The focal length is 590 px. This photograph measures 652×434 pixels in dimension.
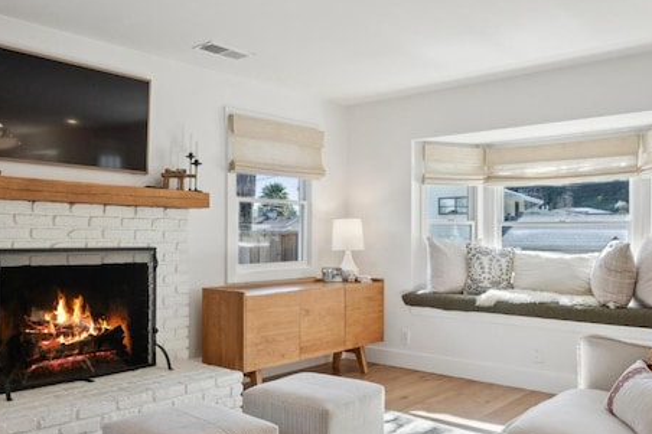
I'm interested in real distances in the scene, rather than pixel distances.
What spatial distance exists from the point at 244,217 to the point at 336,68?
1.39m

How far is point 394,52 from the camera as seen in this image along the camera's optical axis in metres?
4.20

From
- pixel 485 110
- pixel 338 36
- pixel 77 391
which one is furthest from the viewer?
pixel 485 110

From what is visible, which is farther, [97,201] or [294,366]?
[294,366]

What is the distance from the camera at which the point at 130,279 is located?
398 cm

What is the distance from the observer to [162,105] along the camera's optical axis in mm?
4246

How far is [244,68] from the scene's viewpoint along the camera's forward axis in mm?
4559

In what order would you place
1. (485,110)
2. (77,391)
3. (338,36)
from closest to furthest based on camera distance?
(77,391) → (338,36) → (485,110)

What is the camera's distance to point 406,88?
5237 mm

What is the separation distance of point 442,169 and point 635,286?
1871mm

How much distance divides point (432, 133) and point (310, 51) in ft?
5.30

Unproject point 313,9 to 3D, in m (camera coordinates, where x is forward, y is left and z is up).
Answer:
(3.39, 0.07, 1.17)

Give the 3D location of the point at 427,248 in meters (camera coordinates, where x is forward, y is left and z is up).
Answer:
(5.46, -0.93, -0.29)

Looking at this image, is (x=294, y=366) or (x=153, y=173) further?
(x=294, y=366)

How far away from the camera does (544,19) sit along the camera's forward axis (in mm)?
3587

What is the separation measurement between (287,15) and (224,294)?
193cm

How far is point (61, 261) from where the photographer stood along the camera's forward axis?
3.51 m

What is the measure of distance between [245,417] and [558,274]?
3.51m

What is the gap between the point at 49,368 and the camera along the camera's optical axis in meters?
3.50

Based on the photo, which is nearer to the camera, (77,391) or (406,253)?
(77,391)

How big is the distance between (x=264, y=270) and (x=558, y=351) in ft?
7.84

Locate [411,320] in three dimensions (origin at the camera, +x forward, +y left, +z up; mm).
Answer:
(5326, -767, -935)

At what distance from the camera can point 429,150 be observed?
18.0 ft
